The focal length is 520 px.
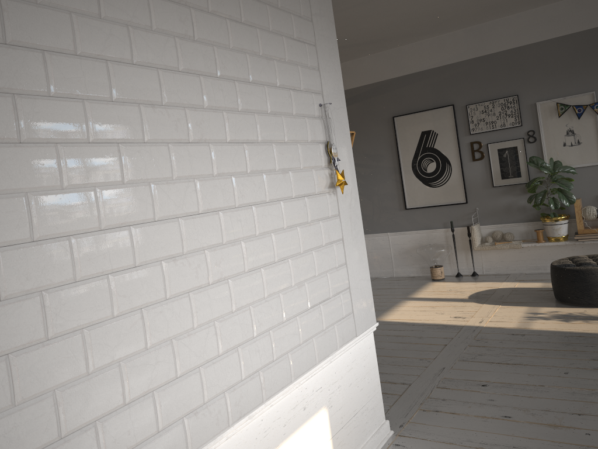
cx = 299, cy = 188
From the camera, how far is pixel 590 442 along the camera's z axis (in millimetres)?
2400

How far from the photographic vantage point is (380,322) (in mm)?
4876

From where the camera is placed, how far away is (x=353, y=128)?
23.5ft

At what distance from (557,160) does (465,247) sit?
4.97 ft

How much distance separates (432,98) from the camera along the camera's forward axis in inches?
258

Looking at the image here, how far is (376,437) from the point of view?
2.60 meters

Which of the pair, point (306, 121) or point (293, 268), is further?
point (306, 121)

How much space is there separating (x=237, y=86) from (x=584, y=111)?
495cm

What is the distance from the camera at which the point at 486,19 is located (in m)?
6.01

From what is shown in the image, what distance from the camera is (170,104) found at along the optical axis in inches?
65.9

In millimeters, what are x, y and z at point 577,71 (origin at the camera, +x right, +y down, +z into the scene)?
(3053, -1285, 5657)

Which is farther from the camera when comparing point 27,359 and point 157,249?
point 157,249

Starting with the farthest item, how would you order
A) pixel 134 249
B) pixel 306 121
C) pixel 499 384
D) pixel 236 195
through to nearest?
pixel 499 384 → pixel 306 121 → pixel 236 195 → pixel 134 249

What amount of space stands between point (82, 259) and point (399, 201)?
231 inches

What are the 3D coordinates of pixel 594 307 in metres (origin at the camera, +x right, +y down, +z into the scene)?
(2.52, 1.01, 4.41)

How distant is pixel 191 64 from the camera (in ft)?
5.81

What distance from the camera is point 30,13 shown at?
51.2 inches

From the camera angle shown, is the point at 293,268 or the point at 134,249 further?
the point at 293,268

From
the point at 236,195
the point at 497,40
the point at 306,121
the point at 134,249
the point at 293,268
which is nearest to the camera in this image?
the point at 134,249

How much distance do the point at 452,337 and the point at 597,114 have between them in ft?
10.3

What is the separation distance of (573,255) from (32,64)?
19.6ft

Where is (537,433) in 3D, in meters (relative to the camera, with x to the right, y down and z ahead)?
(1.17, 1.20, 2.54)

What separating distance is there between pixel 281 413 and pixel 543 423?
1488 mm
